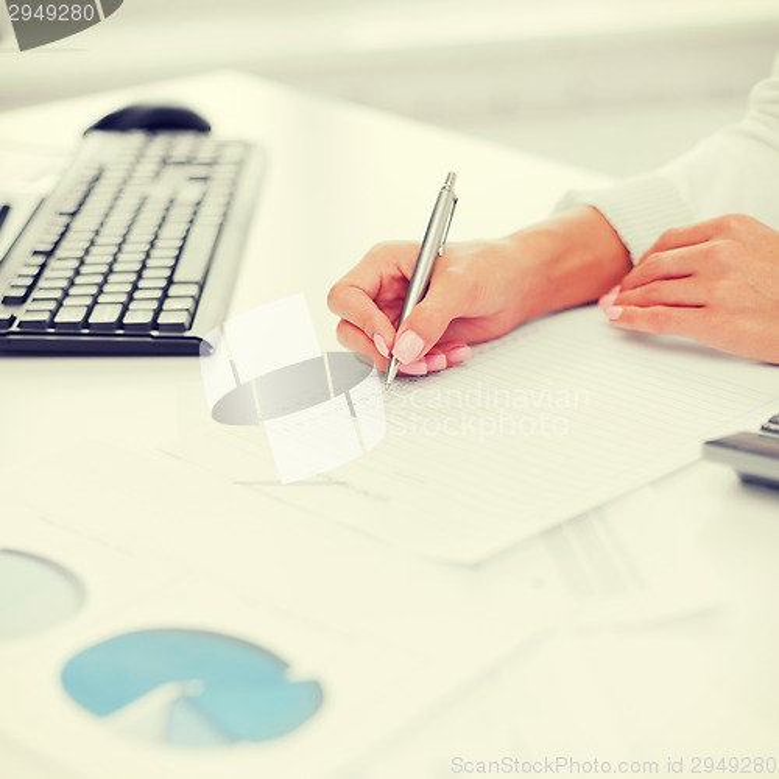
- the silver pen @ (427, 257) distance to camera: 1.04 m.
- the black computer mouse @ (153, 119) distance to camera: 1.46 m.
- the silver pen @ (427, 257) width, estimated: 0.01 m.
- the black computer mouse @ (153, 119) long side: 0.10 m.
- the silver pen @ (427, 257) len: 0.14 m.
